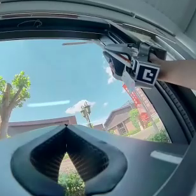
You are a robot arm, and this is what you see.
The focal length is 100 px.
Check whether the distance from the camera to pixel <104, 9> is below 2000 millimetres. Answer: Yes.
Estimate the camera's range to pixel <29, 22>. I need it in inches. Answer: 9.7 inches.
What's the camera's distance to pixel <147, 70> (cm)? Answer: 22.4 centimetres.
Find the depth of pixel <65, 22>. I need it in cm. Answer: 33.6 centimetres.
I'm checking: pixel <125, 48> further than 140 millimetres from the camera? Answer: Yes.
